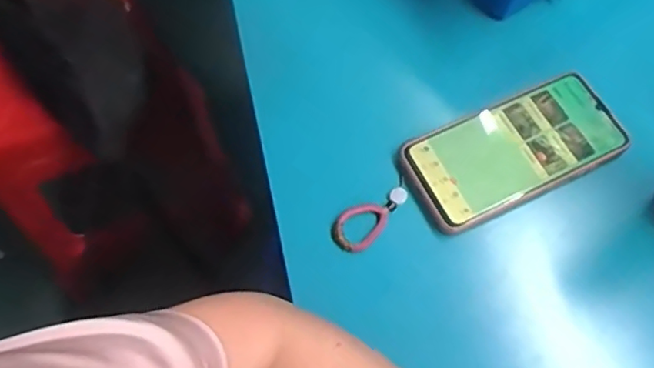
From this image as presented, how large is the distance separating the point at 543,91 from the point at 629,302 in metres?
0.191

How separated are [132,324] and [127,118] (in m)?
0.500

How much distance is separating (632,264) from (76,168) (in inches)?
27.30

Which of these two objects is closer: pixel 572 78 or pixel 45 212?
pixel 572 78

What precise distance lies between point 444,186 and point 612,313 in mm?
196

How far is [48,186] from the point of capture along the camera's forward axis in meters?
0.822

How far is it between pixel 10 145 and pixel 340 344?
0.636 meters

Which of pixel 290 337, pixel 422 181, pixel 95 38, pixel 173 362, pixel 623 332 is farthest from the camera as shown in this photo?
pixel 95 38

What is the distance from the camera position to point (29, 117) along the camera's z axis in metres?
0.793

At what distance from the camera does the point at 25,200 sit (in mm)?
819

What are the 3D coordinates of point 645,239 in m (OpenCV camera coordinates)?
(0.262, 0.046, 0.481)

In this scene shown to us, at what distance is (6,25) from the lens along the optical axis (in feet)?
2.572

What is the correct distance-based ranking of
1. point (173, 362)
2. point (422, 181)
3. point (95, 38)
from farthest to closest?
point (95, 38) → point (422, 181) → point (173, 362)

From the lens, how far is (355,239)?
427mm

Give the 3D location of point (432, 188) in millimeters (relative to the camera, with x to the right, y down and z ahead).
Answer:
(79, 3, 434)

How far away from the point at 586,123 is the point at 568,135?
1.8cm

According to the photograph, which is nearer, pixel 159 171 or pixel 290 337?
pixel 290 337

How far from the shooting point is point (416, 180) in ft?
1.434

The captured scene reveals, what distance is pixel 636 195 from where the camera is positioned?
0.487 metres

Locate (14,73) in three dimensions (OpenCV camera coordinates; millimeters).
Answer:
(-423, -149, 790)

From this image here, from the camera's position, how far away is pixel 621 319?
1.600 feet

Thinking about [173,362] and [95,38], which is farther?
[95,38]

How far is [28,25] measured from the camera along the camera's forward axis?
788 millimetres
